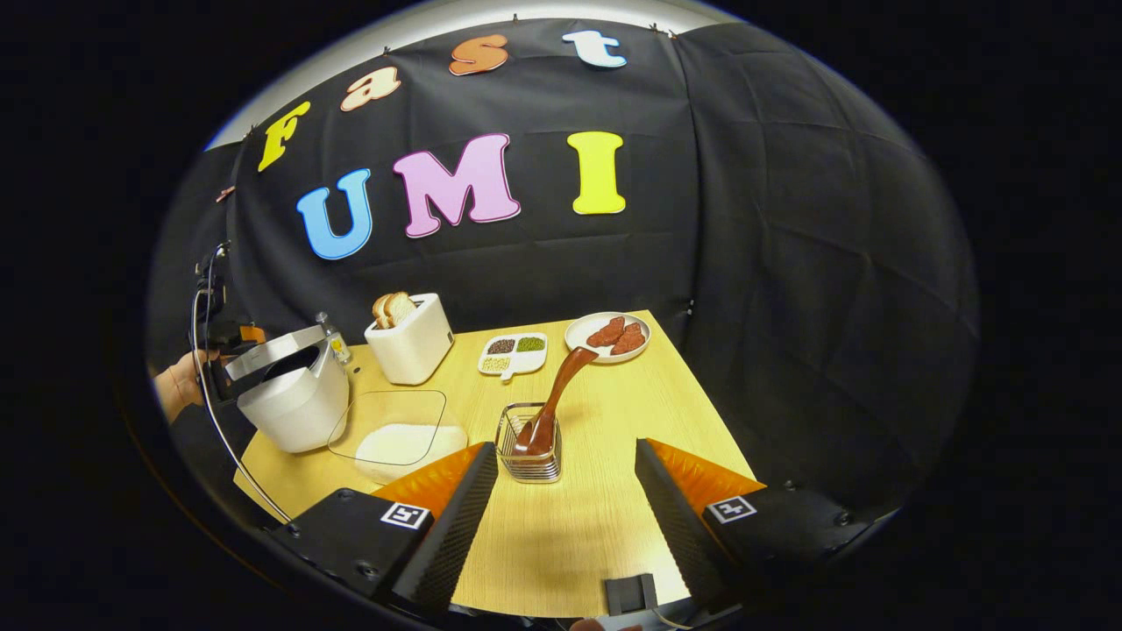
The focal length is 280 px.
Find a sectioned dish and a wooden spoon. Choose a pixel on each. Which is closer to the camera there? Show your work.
Sectioned dish: at (511, 353), depth ≈ 64.2 cm
Wooden spoon: at (553, 399), depth ≈ 35.5 cm
Compare the depths: 35.5 < 64.2
Closer: wooden spoon
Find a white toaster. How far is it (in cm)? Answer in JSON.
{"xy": [412, 346], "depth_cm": 55.8}
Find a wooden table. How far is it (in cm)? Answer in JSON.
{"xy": [579, 525], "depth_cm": 26.0}
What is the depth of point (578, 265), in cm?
82.7
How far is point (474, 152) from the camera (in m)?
0.623
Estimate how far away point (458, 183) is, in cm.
66.4
